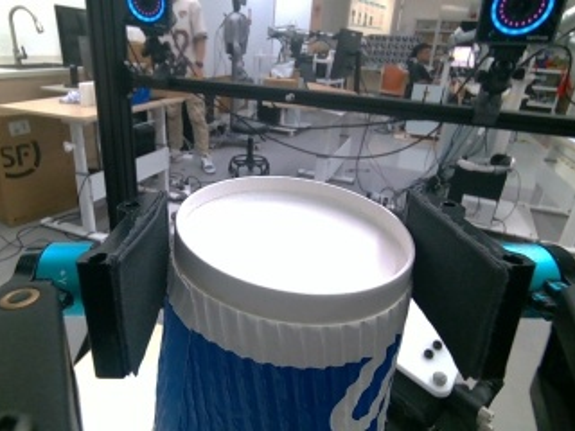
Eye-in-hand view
Question: How distant is the ribbed white collar at (288, 324) from the spot at (110, 83)? Reply in plain English.
Answer: I get 125 centimetres.

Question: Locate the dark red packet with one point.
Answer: I don't see any dark red packet in this image.

